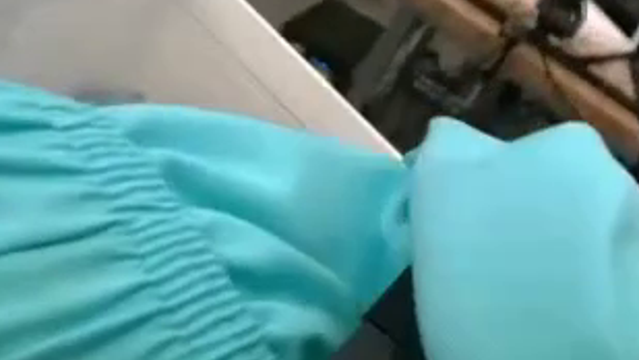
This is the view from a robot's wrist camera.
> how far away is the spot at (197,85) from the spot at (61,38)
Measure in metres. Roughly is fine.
0.07 metres.
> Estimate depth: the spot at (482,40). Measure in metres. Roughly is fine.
1.37 metres.
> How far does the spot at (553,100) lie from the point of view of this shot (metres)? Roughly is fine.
1.35 metres.
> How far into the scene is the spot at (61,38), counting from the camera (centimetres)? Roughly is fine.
35 centimetres.
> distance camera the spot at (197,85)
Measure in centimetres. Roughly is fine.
39 centimetres.
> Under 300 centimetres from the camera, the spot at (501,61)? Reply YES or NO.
YES.
